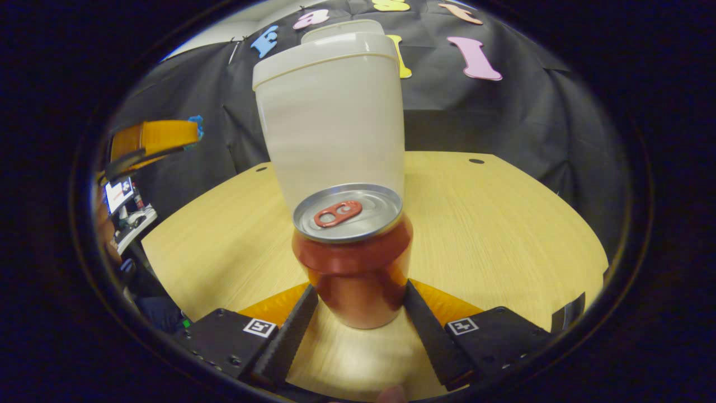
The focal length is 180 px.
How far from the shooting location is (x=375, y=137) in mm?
192

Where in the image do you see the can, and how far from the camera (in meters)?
[352, 257], 0.077 meters

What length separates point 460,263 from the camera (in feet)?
0.535

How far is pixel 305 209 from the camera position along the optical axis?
98mm

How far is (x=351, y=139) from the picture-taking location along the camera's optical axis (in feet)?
0.632

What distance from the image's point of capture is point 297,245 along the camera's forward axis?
0.088 m

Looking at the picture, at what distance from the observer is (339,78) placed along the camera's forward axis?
0.477 ft

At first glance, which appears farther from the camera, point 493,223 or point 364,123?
point 493,223

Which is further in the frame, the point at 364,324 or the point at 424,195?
the point at 424,195

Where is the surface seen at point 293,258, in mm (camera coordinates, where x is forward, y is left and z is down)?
(203, 83, 70)

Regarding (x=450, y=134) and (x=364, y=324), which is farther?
(x=450, y=134)

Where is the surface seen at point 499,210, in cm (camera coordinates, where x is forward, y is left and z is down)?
(23.2, -23.3, 0.4)

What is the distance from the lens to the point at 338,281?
0.264 ft

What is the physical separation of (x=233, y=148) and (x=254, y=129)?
0.238 meters

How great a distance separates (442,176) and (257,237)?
413 mm

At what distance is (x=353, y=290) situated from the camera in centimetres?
8.4

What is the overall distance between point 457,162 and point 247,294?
61.3 cm

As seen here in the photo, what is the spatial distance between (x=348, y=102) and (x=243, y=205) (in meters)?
0.363
